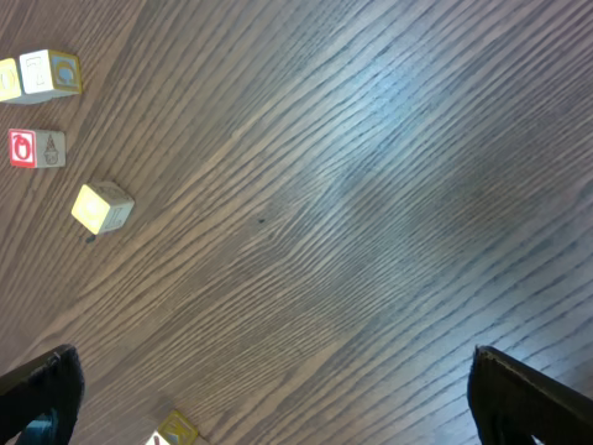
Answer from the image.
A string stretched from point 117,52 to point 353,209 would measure 220 millimeters.
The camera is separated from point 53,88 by 296 millimeters.
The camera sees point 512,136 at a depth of 239 millimeters.
